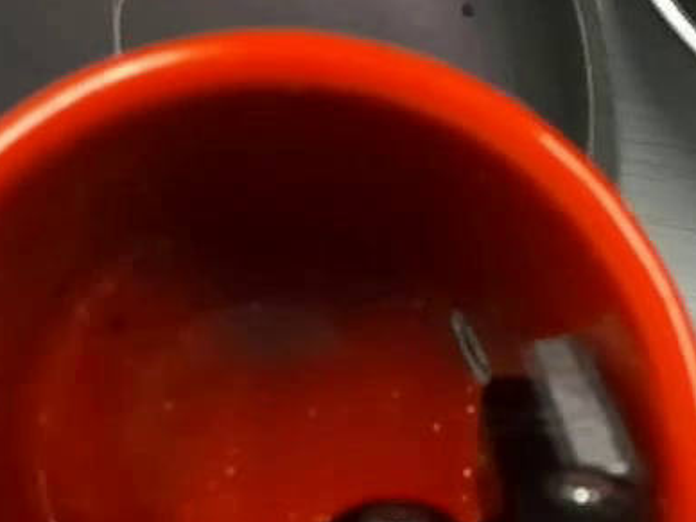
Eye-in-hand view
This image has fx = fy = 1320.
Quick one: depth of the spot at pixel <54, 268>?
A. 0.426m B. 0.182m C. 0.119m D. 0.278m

B.

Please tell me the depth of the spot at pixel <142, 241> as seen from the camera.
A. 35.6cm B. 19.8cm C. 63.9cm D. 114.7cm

B.

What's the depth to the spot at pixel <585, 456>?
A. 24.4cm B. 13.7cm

B.

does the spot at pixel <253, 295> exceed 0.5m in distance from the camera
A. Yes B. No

B.

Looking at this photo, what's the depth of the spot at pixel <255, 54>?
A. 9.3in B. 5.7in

B.

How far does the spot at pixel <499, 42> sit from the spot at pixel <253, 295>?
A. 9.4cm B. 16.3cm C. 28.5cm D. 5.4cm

C.

